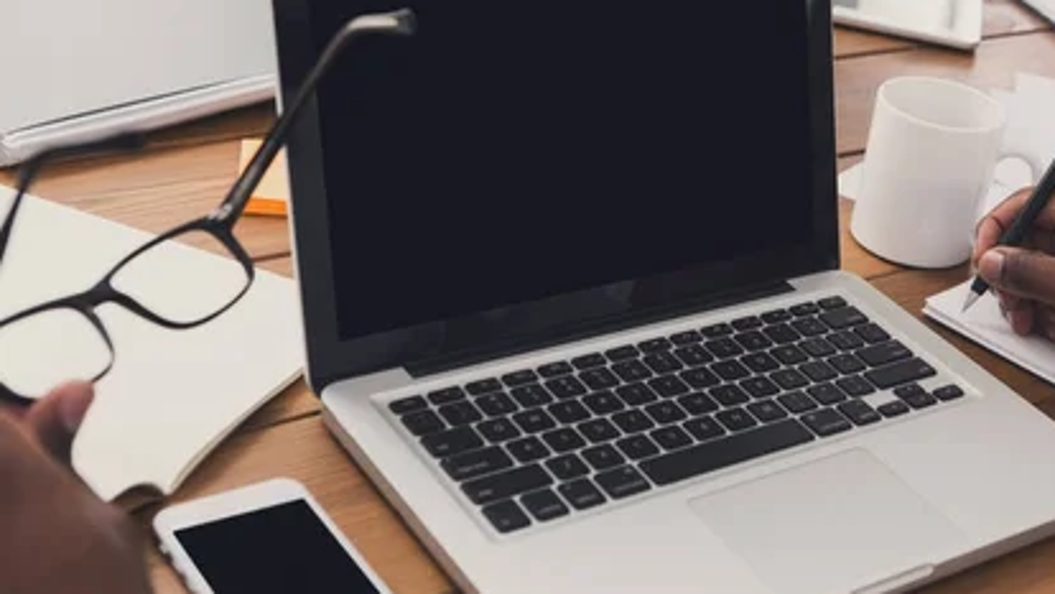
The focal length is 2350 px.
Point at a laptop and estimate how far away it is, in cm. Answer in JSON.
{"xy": [628, 284], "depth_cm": 108.4}
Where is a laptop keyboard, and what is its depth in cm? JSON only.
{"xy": [663, 409], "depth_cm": 103.0}
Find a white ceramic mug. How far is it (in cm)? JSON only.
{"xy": [928, 172], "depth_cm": 121.1}
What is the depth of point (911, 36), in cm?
156.1
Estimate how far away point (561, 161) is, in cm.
106.9
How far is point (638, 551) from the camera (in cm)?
95.0
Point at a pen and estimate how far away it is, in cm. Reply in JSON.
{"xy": [1048, 184], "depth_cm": 118.3}
